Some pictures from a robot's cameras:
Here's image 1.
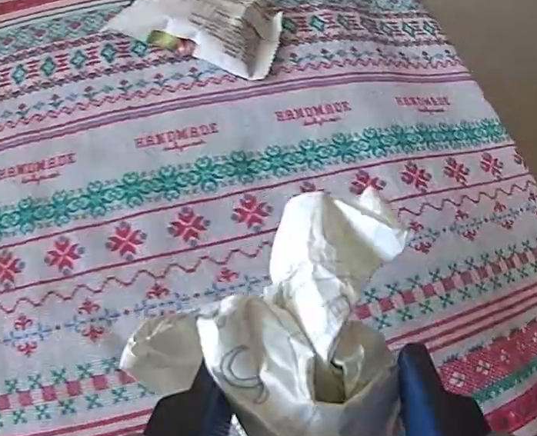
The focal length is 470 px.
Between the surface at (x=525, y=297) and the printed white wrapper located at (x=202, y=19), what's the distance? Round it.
22cm or so.
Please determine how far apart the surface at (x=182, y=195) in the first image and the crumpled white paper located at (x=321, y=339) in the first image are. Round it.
Around 12cm.
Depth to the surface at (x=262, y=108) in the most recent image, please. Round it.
Somewhere near 23cm.
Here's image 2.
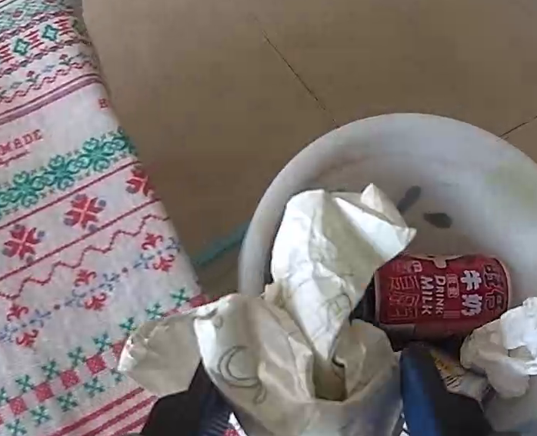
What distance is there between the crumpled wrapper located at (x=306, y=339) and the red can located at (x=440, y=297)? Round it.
Close to 17cm.
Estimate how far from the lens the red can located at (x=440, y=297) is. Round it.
The camera is 25cm from the red can located at (x=440, y=297).
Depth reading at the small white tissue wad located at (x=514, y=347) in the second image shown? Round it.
Estimated at 19cm.
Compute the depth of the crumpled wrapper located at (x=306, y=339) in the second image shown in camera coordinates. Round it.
Roughly 11cm from the viewpoint.
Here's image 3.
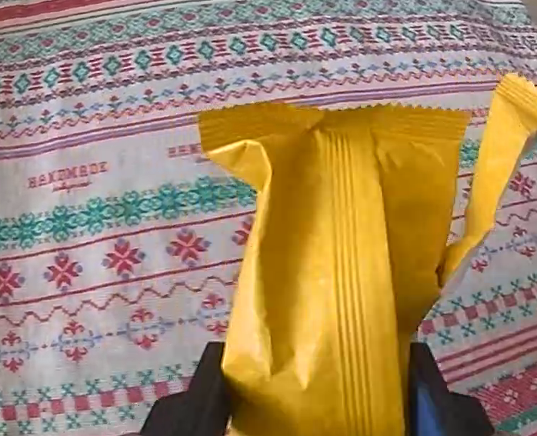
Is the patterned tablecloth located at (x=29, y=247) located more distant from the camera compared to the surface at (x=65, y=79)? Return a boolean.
false
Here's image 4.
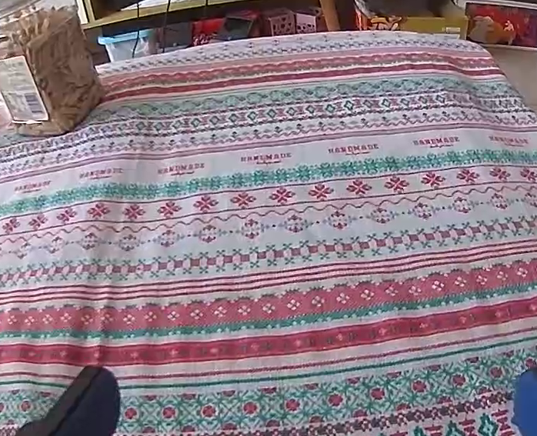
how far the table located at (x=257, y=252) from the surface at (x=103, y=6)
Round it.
I get 109cm.
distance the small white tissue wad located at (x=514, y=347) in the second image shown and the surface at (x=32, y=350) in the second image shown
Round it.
That's roughly 20cm.
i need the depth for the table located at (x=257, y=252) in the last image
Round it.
About 30cm.
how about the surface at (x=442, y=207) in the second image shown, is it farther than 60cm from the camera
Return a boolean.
false
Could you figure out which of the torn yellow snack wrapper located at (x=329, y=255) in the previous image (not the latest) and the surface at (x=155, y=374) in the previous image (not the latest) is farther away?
The surface at (x=155, y=374) in the previous image (not the latest), by depth.
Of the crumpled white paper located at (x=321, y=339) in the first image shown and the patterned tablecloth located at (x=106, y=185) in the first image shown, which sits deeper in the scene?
The patterned tablecloth is farther.
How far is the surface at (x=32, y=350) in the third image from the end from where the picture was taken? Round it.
I'd say 15cm.
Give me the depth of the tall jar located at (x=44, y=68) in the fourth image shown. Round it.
The depth is 40cm.
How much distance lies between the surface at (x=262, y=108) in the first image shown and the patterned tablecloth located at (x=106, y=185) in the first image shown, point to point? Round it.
Just about 9cm.
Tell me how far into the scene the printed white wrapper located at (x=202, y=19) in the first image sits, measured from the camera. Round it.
I'd estimate 24cm.
